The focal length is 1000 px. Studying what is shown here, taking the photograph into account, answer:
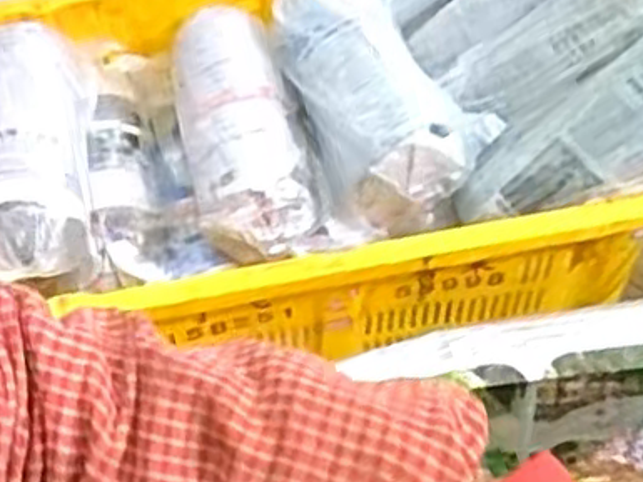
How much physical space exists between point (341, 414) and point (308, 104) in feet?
2.28

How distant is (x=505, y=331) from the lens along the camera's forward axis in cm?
71.1

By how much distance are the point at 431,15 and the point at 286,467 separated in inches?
30.75

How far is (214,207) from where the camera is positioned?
0.88 metres

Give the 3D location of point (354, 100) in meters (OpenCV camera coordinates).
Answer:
(0.029, -0.127, 0.914)

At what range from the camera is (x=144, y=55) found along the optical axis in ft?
3.60

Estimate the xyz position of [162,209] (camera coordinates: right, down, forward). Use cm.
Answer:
(-15.6, -3.1, 97.4)

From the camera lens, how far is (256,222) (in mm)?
880

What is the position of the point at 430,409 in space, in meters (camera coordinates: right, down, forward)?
(0.035, 0.055, 0.327)

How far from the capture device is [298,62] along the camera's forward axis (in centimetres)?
98.2

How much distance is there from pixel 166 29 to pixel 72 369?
0.83m

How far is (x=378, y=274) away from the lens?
850mm

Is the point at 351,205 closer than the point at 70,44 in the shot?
Yes

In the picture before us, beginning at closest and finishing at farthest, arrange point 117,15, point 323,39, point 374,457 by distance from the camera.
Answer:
point 374,457
point 323,39
point 117,15

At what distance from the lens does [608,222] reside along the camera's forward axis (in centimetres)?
86.1

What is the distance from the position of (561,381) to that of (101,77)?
0.61 metres

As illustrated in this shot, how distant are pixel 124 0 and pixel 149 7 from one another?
0.03m

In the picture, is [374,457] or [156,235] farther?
[156,235]

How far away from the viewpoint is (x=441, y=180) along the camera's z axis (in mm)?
889

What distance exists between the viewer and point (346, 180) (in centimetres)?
90.9

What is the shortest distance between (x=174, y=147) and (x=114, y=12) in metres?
0.17

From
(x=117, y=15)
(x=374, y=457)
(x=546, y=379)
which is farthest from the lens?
(x=117, y=15)
